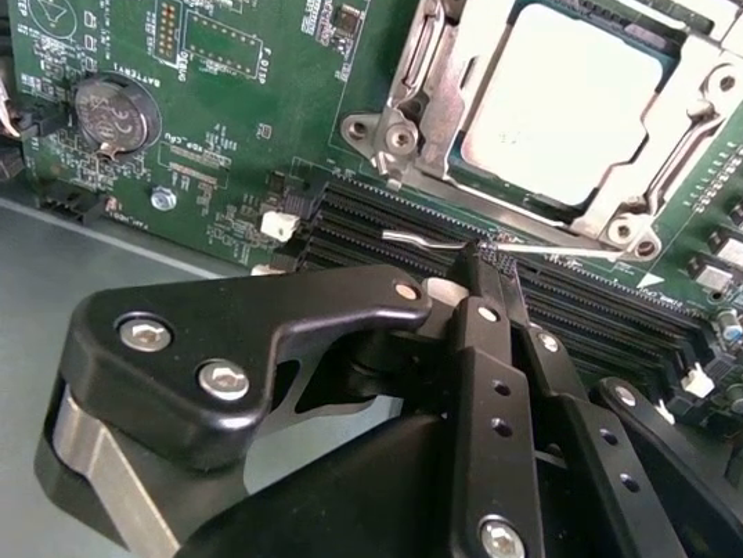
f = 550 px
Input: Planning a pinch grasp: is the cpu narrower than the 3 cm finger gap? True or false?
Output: False
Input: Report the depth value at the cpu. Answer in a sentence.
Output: In camera coordinates, the cpu has a depth of 13.8 cm.
